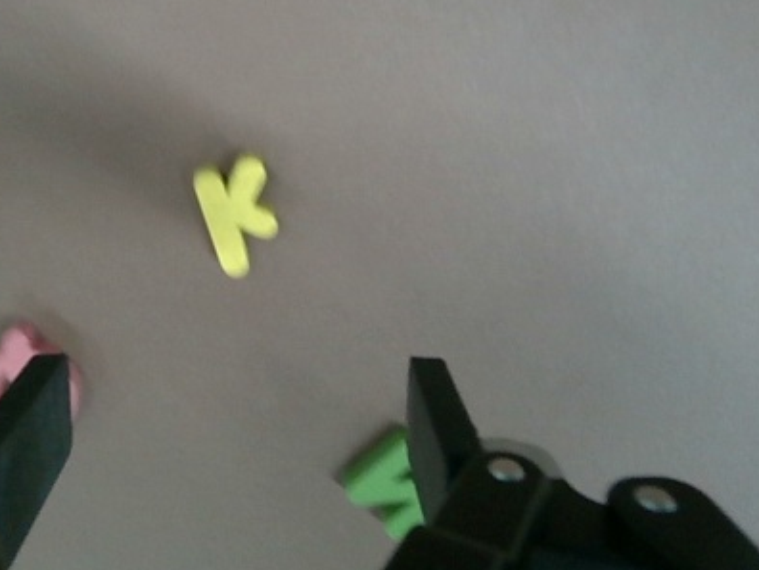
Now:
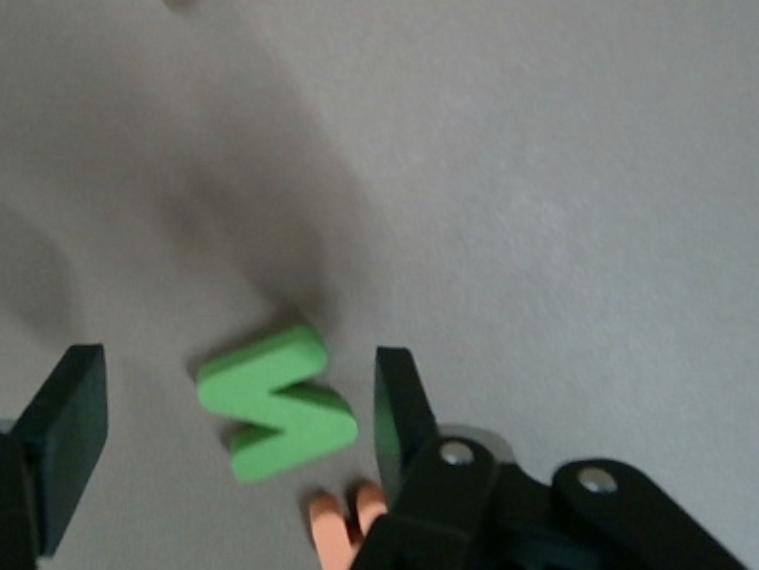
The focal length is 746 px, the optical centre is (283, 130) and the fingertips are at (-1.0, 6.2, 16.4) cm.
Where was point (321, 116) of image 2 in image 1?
[367, 309]
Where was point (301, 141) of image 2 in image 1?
[361, 329]
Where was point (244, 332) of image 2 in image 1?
[364, 444]
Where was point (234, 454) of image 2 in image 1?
[383, 523]
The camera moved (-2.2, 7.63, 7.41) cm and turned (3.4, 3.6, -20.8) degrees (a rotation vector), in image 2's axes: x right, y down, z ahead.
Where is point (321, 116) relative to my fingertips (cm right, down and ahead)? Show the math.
Match in image 1: (367, 309)
Lens distortion: small
Corrected for the turn = (367, 309) rotated by (-3.4, -3.6, 20.8) degrees = (244, 365)
Disparity in y = 365 - 116 = 249 px
Pixels from centre = 365 - 130 = 235 px
Depth = (focal length * move down - pixels from centre * move ahead) / disparity = (746 * 7.63 - 235 * 7.41) / 249 = (5691.98 - 1741.35) / 249 = 3950.63 / 249 = 15.9 cm
Right of the camera = (x - centre x) * depth / focal length = (321 - 283) * 15.9 / 746 = 0.8 cm
Down from the camera = (y - centre y) * depth / focal length = (116 - 130) * 15.9 / 746 = -0.3 cm
From the fingertips = (right, down, depth) - fingertips = (0.8, -0.3, 15.9) - (-1.0, 6.2, 16.4) = (1.8, -6.5, -0.5) cm
Between the fingers? no
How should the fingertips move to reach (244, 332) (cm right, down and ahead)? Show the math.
Match in image 1: (364, 444)
Lens distortion: small
Corrected for the turn = (364, 444) rotated by (-3.4, -3.6, 20.8) degrees = (192, 497)
Disparity in y = 497 - 332 = 165 px
Pixels from centre = 497 - 130 = 367 px
Depth = (focal length * move down - pixels from centre * move ahead) / disparity = (746 * 7.63 - 367 * 7.41) / 165 = (5691.98 - 2719.47) / 165 = 2972.51 / 165 = 18.0 cm
Right of the camera = (x - centre x) * depth / focal length = (244 - 283) * 18.0 / 746 = -0.9 cm
Down from the camera = (y - centre y) * depth / focal length = (332 - 130) * 18.0 / 746 = 4.9 cm
From the fingertips = (right, down, depth) - fingertips = (-0.9, 4.9, 18.0) - (-1.0, 6.2, 16.4) = (0.1, -1.3, 1.6) cm
Between the fingers? no
